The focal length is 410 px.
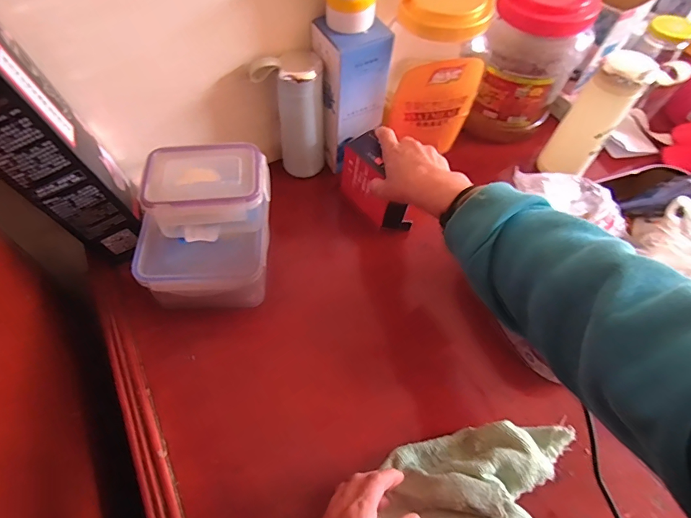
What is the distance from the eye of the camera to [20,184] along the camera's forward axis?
35.6 cm

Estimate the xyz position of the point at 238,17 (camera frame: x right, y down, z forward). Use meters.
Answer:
(-0.131, -0.293, 0.480)

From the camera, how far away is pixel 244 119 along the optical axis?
55.3 centimetres

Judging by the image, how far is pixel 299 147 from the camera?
0.572m

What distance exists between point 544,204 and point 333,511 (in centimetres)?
31.0

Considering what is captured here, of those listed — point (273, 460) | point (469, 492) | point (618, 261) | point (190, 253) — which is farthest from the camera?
point (190, 253)

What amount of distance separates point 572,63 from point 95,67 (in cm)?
60.5

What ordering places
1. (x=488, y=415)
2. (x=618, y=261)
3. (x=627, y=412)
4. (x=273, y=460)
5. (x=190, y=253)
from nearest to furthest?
(x=627, y=412) < (x=618, y=261) < (x=273, y=460) < (x=190, y=253) < (x=488, y=415)

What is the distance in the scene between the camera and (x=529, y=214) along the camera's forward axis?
338 millimetres

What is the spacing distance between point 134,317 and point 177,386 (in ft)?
0.350

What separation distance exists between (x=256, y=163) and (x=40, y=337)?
12.31 inches

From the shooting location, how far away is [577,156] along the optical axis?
0.602 meters

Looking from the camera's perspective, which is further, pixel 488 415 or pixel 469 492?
pixel 488 415

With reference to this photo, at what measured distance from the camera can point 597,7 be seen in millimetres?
546

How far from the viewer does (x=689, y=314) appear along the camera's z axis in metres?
0.233

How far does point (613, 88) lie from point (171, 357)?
2.006 feet

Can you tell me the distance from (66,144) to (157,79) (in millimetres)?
176

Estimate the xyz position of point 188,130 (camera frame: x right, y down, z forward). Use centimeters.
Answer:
(-21.2, -17.2, 52.3)

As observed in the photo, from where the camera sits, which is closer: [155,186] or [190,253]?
[155,186]

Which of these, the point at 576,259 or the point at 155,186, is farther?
the point at 155,186

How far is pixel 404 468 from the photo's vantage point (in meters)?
0.410

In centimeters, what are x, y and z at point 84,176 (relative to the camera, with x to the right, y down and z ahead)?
(-26.2, -8.2, 38.1)

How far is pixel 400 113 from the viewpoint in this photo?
56.2cm
